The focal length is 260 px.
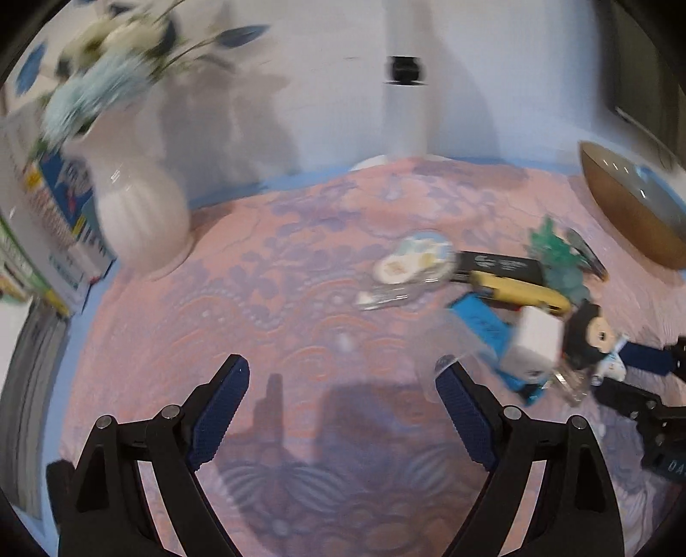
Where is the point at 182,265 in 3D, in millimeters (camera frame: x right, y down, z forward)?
(-148, -20, 216)

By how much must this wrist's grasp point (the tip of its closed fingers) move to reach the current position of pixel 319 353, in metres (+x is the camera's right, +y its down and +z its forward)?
(-0.012, 0.004, 0.020)

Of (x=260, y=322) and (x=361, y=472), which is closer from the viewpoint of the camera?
(x=361, y=472)

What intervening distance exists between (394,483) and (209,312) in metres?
0.17

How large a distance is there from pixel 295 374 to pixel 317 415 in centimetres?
2.8

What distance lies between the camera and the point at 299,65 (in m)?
0.23

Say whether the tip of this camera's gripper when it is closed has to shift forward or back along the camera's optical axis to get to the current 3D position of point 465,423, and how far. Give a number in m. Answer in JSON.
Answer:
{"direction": "back", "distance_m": 0.053}

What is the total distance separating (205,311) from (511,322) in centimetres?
21.7

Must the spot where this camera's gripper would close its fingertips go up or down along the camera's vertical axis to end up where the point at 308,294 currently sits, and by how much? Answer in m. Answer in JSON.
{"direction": "up", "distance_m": 0.029}

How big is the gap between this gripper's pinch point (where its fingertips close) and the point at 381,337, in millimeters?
34

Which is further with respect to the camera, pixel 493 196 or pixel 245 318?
pixel 493 196

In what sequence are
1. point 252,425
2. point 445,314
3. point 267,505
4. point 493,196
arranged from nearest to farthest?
point 267,505 < point 252,425 < point 445,314 < point 493,196

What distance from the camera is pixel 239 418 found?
12.7cm

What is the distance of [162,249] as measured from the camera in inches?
7.96

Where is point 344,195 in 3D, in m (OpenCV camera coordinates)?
(0.004, -0.085, 0.236)

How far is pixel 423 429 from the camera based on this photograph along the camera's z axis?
0.377ft

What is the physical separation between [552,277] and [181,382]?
269mm

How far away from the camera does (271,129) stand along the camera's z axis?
0.29m

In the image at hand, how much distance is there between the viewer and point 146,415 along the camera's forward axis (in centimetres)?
12.4

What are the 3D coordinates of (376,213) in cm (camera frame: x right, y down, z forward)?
(3.1, -6.2, 21.7)

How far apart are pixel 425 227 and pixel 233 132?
0.908ft

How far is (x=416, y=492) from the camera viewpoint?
93 mm

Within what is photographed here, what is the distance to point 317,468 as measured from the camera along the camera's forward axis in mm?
107

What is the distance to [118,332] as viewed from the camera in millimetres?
174

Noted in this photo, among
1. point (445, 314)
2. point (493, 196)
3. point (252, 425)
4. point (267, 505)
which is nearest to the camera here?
point (267, 505)

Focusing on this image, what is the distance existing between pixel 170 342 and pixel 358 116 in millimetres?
327

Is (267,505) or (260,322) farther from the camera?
(260,322)
